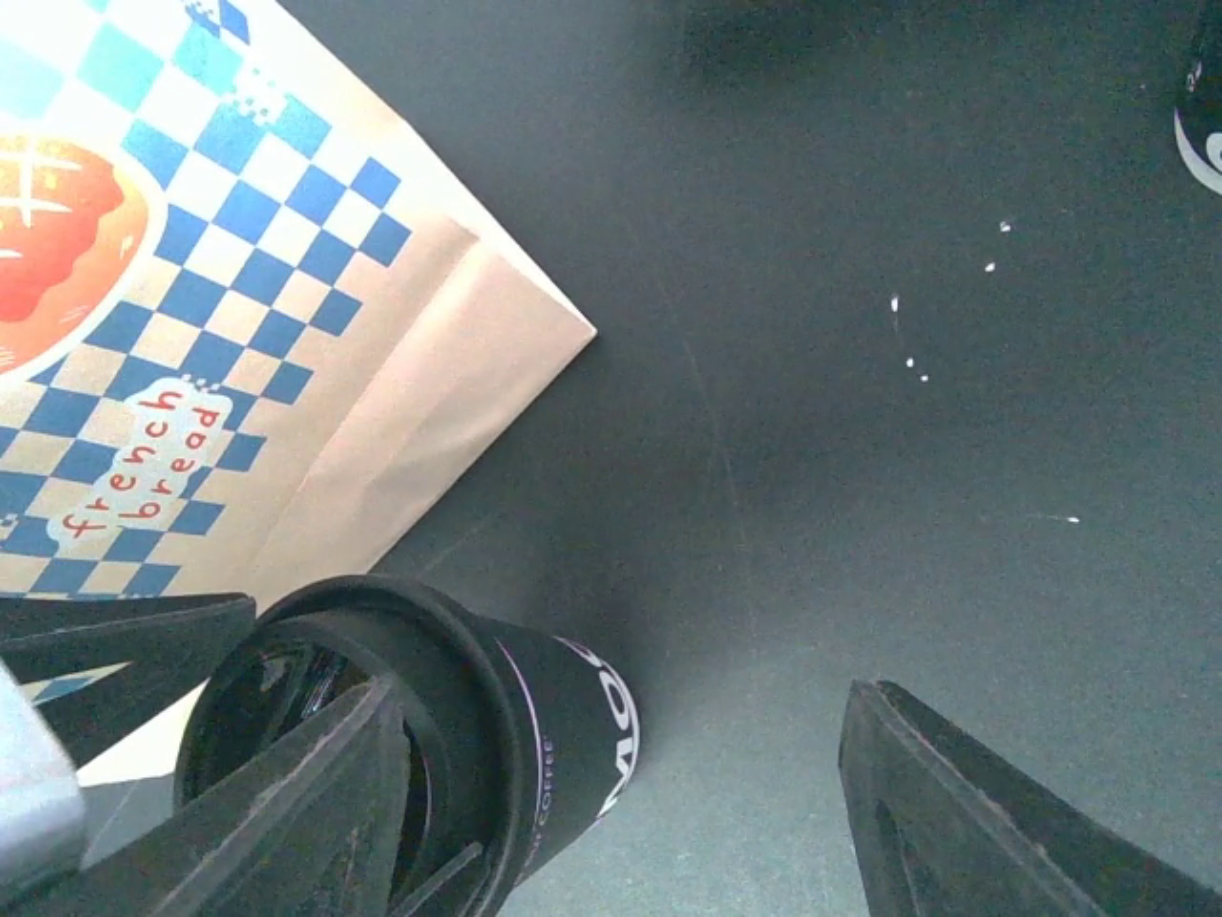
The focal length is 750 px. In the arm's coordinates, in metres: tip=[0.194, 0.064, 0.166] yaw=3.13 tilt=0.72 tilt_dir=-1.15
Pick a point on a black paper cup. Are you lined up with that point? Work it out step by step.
Black paper cup: pixel (520, 721)
Going straight down, the gripper lands at: (795, 647)
Offset right in the image ≈ -0.049 m
Offset up in the image ≈ -0.012 m
Image right, in the arm's axes = (cos(yaw), sin(yaw)) = (cos(3.13), sin(3.13)) = (-1.000, 0.012)
Image up, in the arm's axes = (-sin(yaw), cos(yaw)) = (-0.012, -1.000)
Move = offset right · image right + offset up · image up = -0.049 · (-1.000, 0.012) + (-0.012) · (-0.012, -1.000) = (0.049, 0.011) m
New position = tip + move = (0.194, 0.064) + (0.049, 0.011) = (0.243, 0.075) m
Length of the move = √(0.049² + 0.011²) = 0.050 m
Lined up (within 0.02 m)? 0.050 ≥ 0.02, so no
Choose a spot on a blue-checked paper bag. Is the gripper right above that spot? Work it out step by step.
Blue-checked paper bag: pixel (260, 344)
Going straight down, the gripper lands at: (795, 647)
Offset right in the image ≈ -0.112 m
Offset up in the image ≈ 0.079 m
Image right, in the arm's axes = (cos(yaw), sin(yaw)) = (cos(3.13), sin(3.13)) = (-1.000, 0.012)
Image up, in the arm's axes = (-sin(yaw), cos(yaw)) = (-0.012, -1.000)
Move = offset right · image right + offset up · image up = -0.112 · (-1.000, 0.012) + 0.079 · (-0.012, -1.000) = (0.111, -0.080) m
New position = tip + move = (0.194, 0.064) + (0.111, -0.080) = (0.305, -0.016) m
Length of the move = √(0.111² + (-0.080)²) = 0.137 m
Lined up (within 0.02 m)? 0.137 ≥ 0.02, so no
